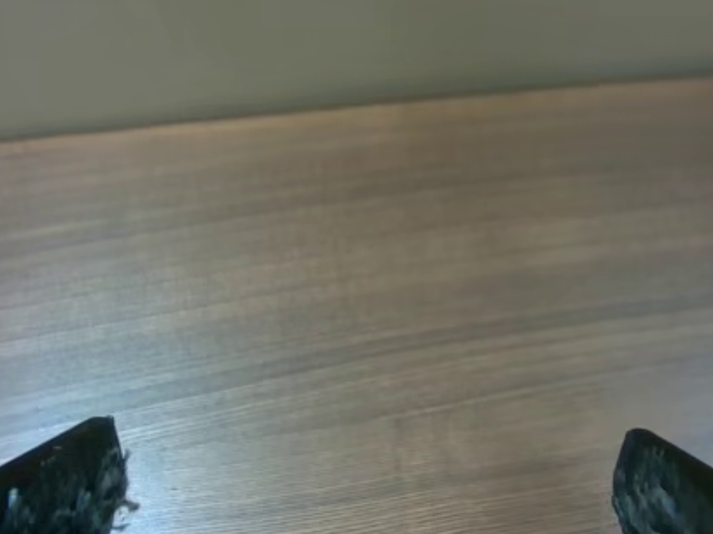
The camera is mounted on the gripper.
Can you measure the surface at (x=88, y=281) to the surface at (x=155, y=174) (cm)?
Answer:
About 10.7 cm, straight-line.
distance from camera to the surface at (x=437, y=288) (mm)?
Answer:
About 456 mm.
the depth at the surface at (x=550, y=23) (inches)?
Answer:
Maybe 18.7 in.
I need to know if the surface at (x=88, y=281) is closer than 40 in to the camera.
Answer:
yes
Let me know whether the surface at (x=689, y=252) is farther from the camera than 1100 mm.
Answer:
no
